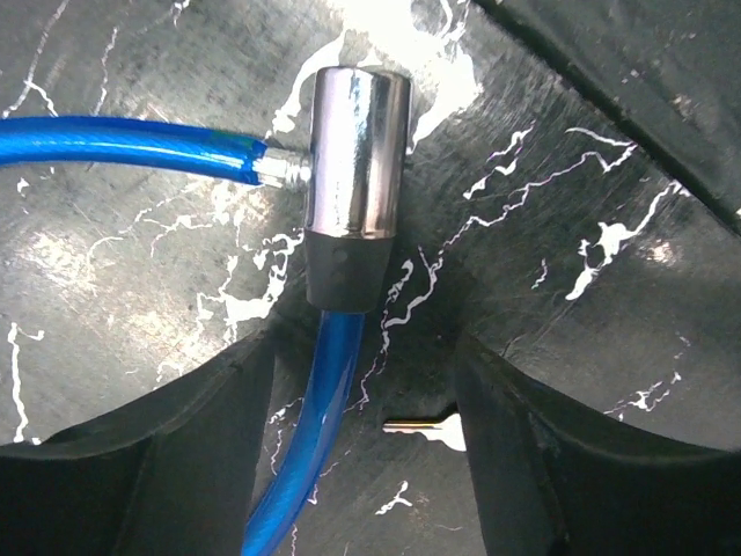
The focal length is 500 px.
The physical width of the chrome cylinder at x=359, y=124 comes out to 2.4 cm.
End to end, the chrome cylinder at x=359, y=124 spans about 4.1 cm.
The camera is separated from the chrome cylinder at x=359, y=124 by 12.5 cm.
